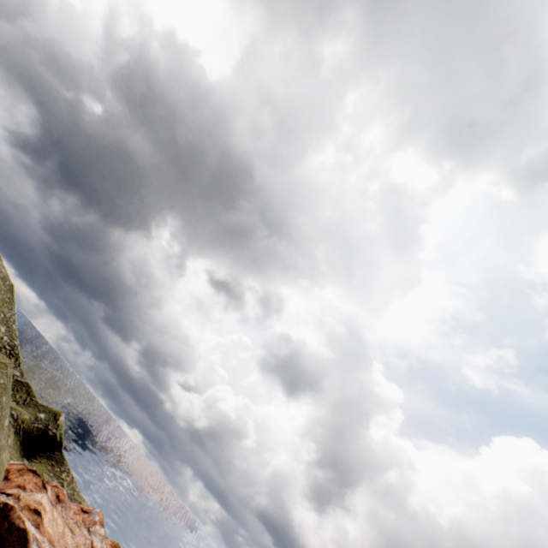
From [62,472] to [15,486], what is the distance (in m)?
15.5

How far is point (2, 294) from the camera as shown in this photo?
48281 millimetres

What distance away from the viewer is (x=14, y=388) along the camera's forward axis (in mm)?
39219

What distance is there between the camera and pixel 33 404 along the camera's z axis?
128 feet

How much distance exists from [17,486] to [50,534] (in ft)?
15.4

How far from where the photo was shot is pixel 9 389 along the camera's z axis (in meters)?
23.6

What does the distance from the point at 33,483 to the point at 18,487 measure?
174cm

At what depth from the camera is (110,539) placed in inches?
1241

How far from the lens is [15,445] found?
103ft

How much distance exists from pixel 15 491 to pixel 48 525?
374cm

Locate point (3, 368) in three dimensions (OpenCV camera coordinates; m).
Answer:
(-22.86, 8.01, 23.19)

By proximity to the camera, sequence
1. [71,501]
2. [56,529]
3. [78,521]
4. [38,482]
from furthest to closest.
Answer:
[71,501]
[78,521]
[38,482]
[56,529]

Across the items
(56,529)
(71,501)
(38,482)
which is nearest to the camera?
(56,529)

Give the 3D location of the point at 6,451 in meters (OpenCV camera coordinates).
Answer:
(-23.03, 15.29, 23.58)

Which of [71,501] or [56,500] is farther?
[71,501]

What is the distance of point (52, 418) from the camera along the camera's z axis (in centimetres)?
3784

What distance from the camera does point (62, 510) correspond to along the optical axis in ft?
82.1

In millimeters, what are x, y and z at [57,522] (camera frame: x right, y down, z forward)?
(-18506, 21291, 23453)

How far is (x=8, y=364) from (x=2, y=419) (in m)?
4.34

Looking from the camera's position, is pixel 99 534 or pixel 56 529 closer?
pixel 56 529

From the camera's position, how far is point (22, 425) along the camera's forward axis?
33.3 m

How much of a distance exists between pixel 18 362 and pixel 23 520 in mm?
33739

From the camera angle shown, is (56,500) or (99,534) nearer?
(56,500)
